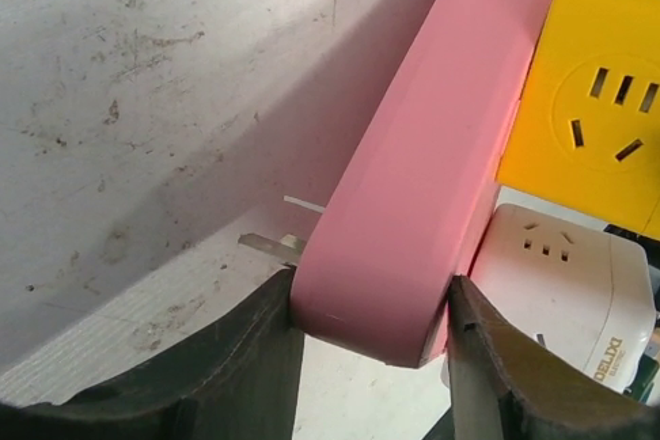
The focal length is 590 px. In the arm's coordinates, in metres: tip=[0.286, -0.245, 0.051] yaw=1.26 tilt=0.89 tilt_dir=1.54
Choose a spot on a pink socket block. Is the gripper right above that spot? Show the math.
Pink socket block: pixel (423, 170)
Where the gripper would land: (265, 214)
Offset right in the image ≈ 0.012 m
Offset up in the image ≈ 0.031 m
Image right, in the arm's axes = (cos(yaw), sin(yaw)) = (cos(1.26), sin(1.26)) = (0.306, 0.952)
Image up, in the arm's axes = (-sin(yaw), cos(yaw)) = (-0.952, 0.306)
Move = offset right · image right + offset up · image up = 0.012 · (0.306, 0.952) + 0.031 · (-0.952, 0.306) = (-0.026, 0.021) m
New position = tip + move = (0.286, -0.245) + (-0.026, 0.021) = (0.260, -0.224) m
Length of the move = √((-0.026)² + 0.021²) = 0.033 m
Lined up (within 0.02 m)? 0.033 ≥ 0.02, so no
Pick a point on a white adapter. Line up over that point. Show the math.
White adapter: pixel (564, 279)
Where the gripper would land: (265, 214)
Offset right in the image ≈ 0.057 m
Offset up in the image ≈ -0.024 m
Image right, in the arm's axes = (cos(yaw), sin(yaw)) = (cos(1.26), sin(1.26)) = (0.306, 0.952)
Image up, in the arm's axes = (-sin(yaw), cos(yaw)) = (-0.952, 0.306)
Move = offset right · image right + offset up · image up = 0.057 · (0.306, 0.952) + (-0.024) · (-0.952, 0.306) = (0.040, 0.047) m
New position = tip + move = (0.286, -0.245) + (0.040, 0.047) = (0.326, -0.198) m
Length of the move = √(0.040² + 0.047²) = 0.062 m
Lined up before the move (within 0.02 m)? 0.062 ≥ 0.02, so no
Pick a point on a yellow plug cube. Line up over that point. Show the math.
Yellow plug cube: pixel (638, 103)
Where the gripper would land: (265, 214)
Offset right in the image ≈ 0.063 m
Offset up in the image ≈ 0.037 m
Image right, in the arm's axes = (cos(yaw), sin(yaw)) = (cos(1.26), sin(1.26)) = (0.306, 0.952)
Image up, in the arm's axes = (-sin(yaw), cos(yaw)) = (-0.952, 0.306)
Move = offset right · image right + offset up · image up = 0.063 · (0.306, 0.952) + 0.037 · (-0.952, 0.306) = (-0.016, 0.071) m
New position = tip + move = (0.286, -0.245) + (-0.016, 0.071) = (0.270, -0.174) m
Length of the move = √((-0.016)² + 0.071²) = 0.073 m
Lined up before the move (within 0.02 m)? 0.073 ≥ 0.02, so no
